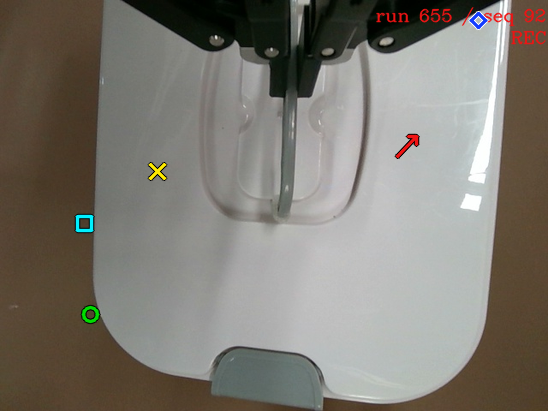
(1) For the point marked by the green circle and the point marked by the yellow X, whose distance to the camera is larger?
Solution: The point marked by the green circle.
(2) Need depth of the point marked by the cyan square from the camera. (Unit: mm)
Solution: 415 millimetres.
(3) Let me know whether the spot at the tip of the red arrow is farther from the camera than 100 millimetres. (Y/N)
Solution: Y.
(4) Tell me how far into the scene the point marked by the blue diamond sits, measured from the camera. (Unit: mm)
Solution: 172 millimetres.
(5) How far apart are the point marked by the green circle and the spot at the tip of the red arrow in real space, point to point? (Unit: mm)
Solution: 419 millimetres.
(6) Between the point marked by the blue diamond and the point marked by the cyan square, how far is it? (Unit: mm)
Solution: 438 millimetres.
